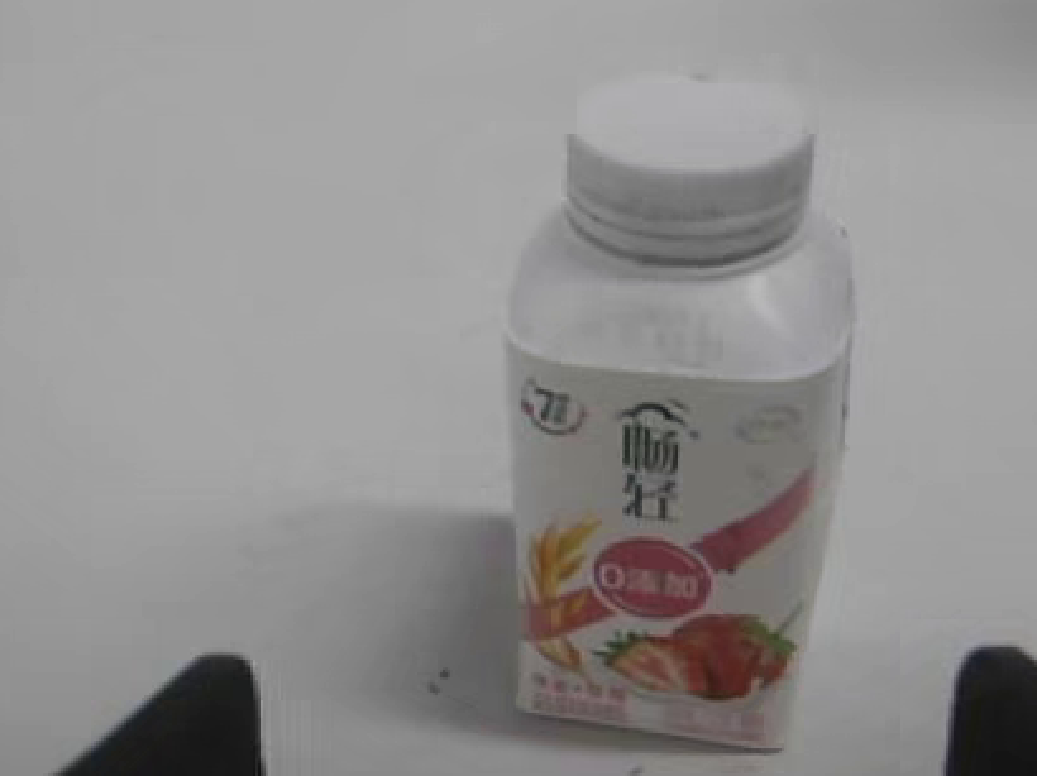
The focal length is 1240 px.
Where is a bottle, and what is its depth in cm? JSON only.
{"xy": [681, 304], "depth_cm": 18.6}
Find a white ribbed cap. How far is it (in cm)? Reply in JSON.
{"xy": [686, 170], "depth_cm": 18.0}
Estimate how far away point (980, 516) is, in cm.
27.9
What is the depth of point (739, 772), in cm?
22.4
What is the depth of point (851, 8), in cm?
52.4
